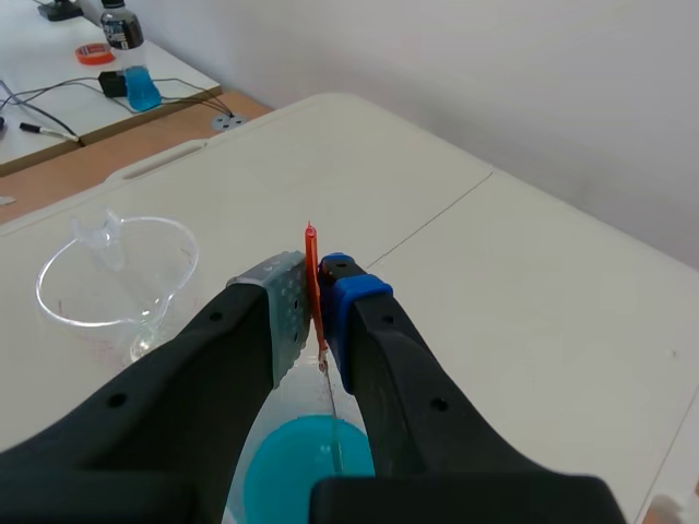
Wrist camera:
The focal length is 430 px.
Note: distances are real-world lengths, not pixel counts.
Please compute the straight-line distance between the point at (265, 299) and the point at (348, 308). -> 2.0 cm
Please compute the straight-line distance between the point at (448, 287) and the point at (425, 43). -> 42.3 cm
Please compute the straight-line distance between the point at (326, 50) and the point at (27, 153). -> 60.9 cm
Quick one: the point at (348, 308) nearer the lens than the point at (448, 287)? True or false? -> true
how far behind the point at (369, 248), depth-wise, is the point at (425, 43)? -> 22.2 cm
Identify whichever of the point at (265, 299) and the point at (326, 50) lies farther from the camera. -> the point at (326, 50)
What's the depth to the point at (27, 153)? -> 81.7 cm
